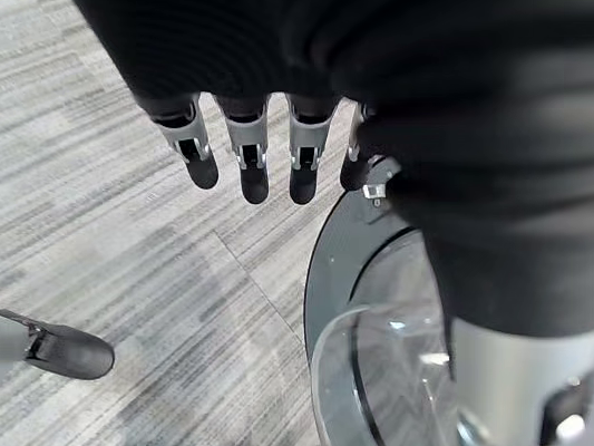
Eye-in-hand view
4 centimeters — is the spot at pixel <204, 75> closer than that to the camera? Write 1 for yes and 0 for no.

0

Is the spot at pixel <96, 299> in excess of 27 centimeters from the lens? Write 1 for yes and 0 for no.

1

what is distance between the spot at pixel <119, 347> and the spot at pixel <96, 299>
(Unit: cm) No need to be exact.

8 centimeters

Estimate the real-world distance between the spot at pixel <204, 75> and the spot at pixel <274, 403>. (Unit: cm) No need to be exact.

62 centimeters

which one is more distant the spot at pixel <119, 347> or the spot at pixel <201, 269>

the spot at pixel <201, 269>

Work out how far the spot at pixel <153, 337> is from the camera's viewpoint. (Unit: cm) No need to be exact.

53 centimeters

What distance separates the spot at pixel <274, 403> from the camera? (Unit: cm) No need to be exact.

59 centimeters

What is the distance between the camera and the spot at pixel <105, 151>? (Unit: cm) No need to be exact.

56 centimeters

